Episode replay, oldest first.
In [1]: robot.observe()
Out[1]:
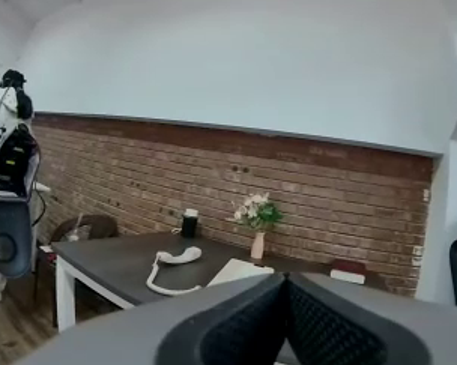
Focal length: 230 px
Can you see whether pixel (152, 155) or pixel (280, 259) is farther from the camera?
Pixel (152, 155)
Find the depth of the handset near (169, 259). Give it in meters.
0.837 m
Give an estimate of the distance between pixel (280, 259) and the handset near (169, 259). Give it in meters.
0.581 m
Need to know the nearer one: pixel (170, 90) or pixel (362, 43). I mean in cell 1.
Pixel (362, 43)
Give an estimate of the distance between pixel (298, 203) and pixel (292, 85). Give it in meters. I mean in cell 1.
0.670 m
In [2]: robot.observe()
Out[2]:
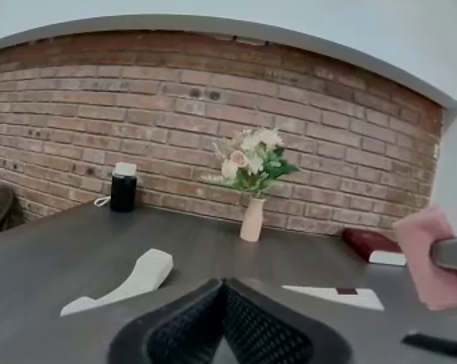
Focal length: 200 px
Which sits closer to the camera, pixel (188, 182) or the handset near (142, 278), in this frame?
The handset near (142, 278)
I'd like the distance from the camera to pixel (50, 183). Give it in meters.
0.725 m
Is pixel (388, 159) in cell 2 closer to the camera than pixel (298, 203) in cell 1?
Yes
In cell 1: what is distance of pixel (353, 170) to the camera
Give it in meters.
1.098 m
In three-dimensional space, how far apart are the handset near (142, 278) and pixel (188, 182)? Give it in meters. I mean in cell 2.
0.466 m
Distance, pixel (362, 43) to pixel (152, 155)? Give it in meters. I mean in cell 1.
1.581 m
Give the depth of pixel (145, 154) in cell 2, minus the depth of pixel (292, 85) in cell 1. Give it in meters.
-0.429 m
